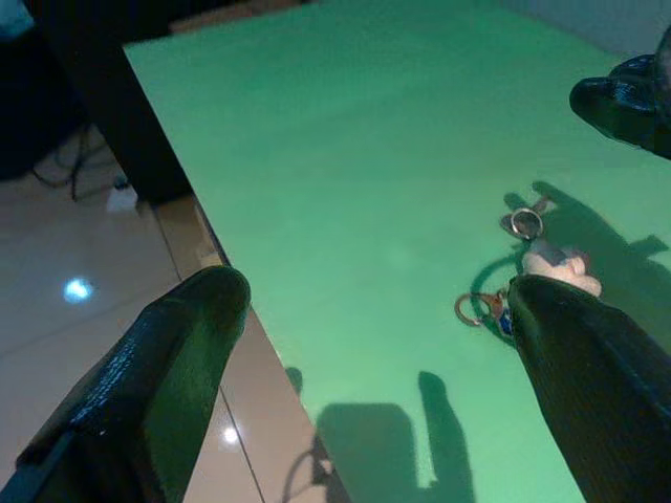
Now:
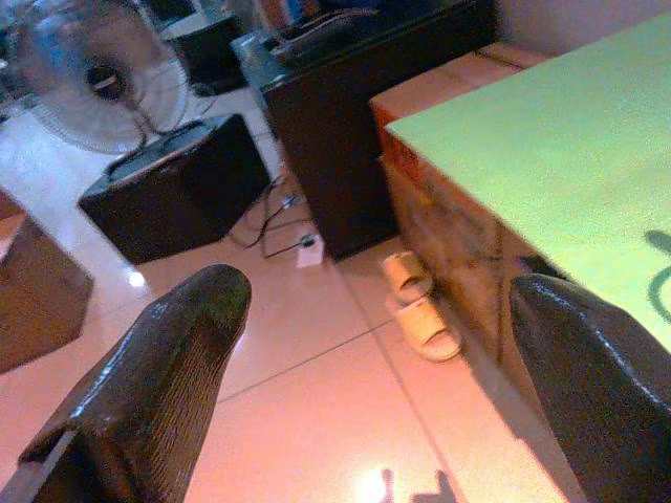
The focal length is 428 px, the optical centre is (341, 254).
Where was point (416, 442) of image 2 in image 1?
hidden
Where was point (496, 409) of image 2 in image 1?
hidden
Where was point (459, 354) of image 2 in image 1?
hidden
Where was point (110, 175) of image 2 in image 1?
out of view
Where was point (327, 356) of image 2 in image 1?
[128, 306]
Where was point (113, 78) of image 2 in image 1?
out of view
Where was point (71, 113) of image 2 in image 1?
out of view
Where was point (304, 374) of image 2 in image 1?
[100, 325]
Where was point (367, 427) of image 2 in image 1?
hidden
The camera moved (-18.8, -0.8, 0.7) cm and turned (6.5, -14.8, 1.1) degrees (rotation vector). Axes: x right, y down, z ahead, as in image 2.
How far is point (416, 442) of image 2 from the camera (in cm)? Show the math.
Match in image 1: hidden, so can't triangulate
Depth by eye ≈ 82.8 cm
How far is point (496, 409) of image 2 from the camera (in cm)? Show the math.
Match in image 1: hidden, so can't triangulate
Depth by eye ≈ 83.3 cm
